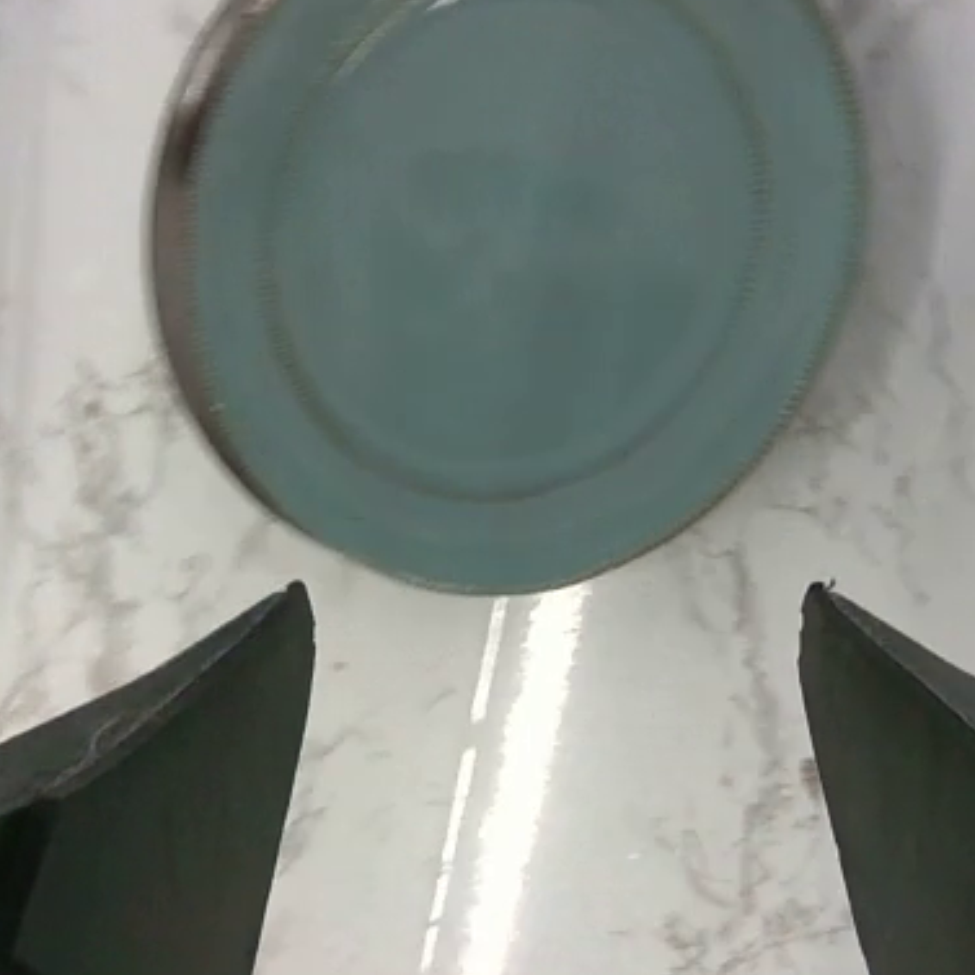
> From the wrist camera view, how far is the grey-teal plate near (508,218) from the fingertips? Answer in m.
about 0.193 m
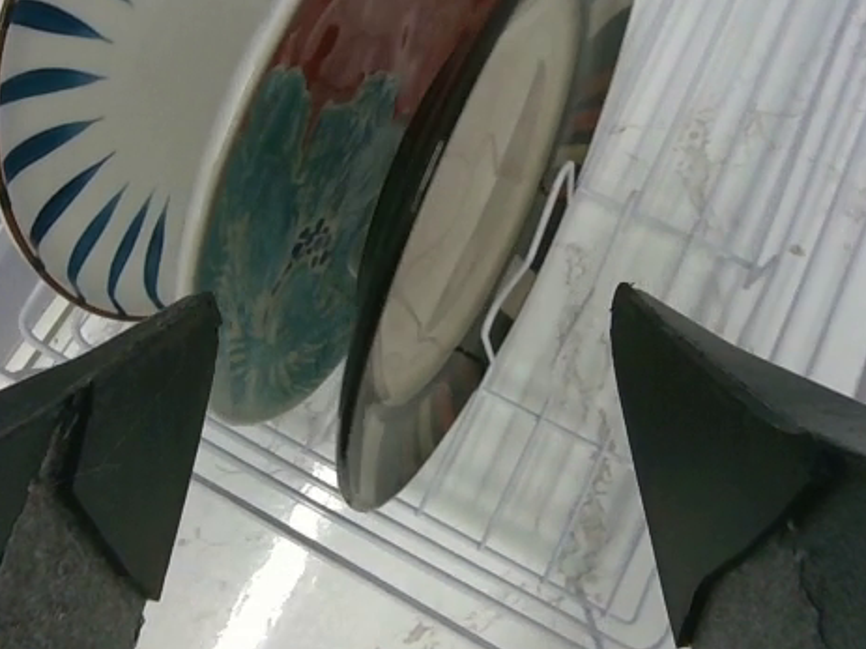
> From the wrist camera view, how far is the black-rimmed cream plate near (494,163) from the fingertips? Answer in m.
about 0.134 m
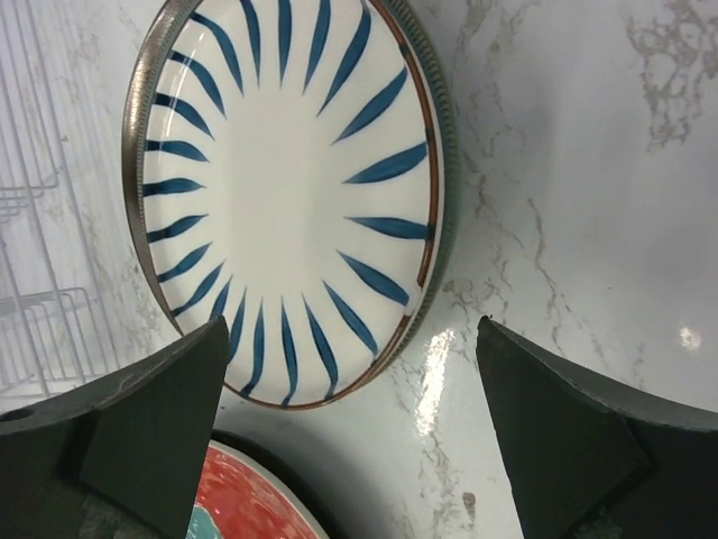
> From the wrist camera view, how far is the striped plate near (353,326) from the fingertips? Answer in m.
about 0.039 m
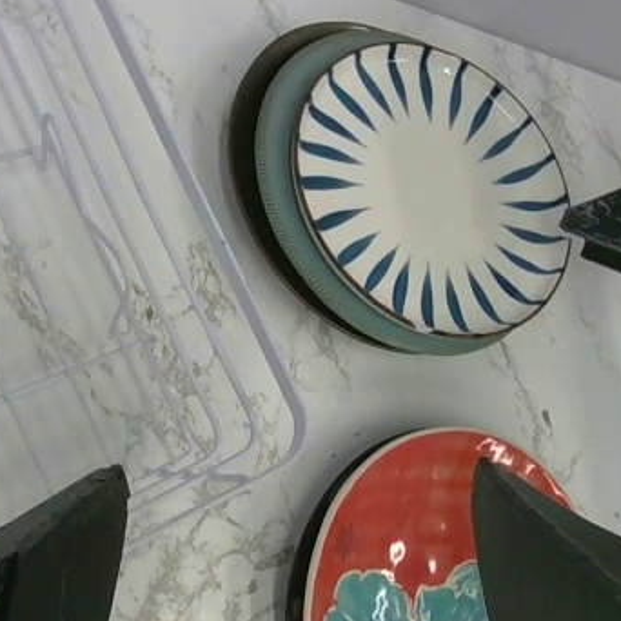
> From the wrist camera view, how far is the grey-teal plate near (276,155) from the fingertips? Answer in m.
about 0.303 m
